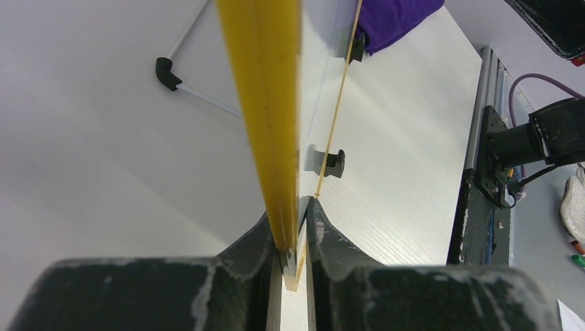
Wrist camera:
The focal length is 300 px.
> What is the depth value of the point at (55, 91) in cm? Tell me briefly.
18.1 cm or so.
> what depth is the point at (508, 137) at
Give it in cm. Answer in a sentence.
It's roughly 45.6 cm from the lens.
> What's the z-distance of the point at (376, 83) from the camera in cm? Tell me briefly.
Roughly 37.0 cm from the viewpoint.
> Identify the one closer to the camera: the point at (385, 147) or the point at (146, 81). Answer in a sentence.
It's the point at (146, 81).
